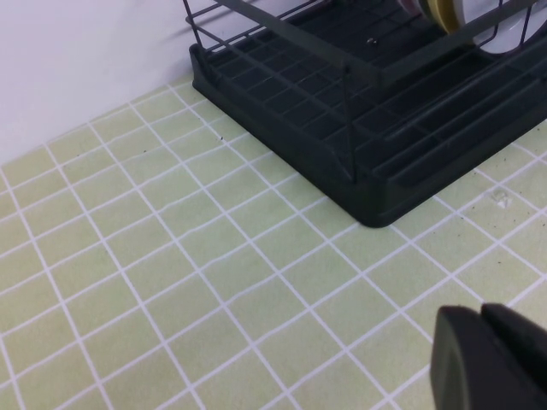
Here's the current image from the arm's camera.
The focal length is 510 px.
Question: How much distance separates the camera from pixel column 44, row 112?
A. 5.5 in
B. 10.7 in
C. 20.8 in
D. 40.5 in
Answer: C

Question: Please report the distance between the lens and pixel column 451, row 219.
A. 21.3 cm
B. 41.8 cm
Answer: B

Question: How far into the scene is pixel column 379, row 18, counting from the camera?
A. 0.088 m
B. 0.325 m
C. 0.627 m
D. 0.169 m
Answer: C

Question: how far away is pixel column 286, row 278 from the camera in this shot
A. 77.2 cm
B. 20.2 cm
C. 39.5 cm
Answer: C

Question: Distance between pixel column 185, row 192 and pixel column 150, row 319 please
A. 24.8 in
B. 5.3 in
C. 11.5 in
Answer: B

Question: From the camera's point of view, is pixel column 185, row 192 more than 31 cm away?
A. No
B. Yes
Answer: B

